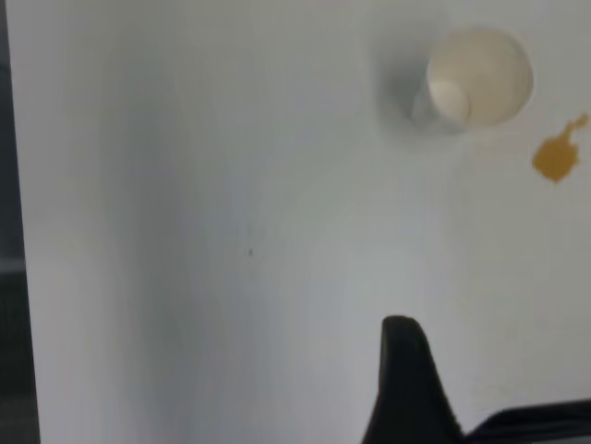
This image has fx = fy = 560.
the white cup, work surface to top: 3.1 inches
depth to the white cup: 22.3 inches
